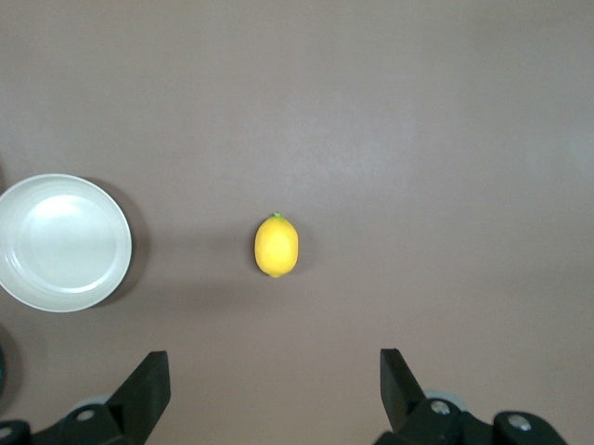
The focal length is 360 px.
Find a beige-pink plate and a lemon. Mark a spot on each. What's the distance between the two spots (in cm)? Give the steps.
Beige-pink plate: at (63, 242), depth ≈ 52.0 cm
Lemon: at (277, 247), depth ≈ 49.5 cm
Difference in the image plane ≈ 31.4 cm
Depth difference = 52.0 - 49.5 = 2.5 cm
Straight-line distance = sqrt(difference in the image plane^2 + depth difference^2) = sqrt(31.4^2 + 2.5^2) = 31.5 cm
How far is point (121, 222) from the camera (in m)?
0.52
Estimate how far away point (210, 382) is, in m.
0.56
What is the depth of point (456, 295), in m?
0.59
